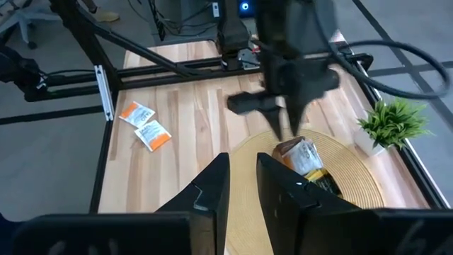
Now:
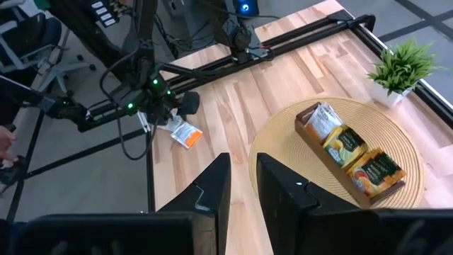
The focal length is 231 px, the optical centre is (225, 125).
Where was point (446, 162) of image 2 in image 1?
hidden
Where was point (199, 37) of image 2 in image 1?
[191, 23]
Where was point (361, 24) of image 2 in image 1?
[358, 61]
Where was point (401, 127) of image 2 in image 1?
[376, 180]
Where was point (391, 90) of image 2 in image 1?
[377, 142]
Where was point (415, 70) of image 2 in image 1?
[406, 129]
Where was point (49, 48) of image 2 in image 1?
out of view
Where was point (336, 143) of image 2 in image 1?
hidden
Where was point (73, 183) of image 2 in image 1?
[14, 148]
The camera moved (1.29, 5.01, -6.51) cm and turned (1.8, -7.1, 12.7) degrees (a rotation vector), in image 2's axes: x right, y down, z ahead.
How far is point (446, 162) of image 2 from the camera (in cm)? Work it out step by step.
Match in image 1: hidden, so can't triangulate
Depth by eye ≈ 47.4 cm
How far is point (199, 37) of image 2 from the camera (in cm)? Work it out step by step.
Match in image 1: (191, 23)
Lens distortion: small
With the camera's turn undone = (191, 23) rotated by (-1.8, 7.1, -12.7) degrees = (200, 40)
Disparity in y = 40 − 37 = 3 px, too small to triangulate
Depth by eye ≈ 203.3 cm
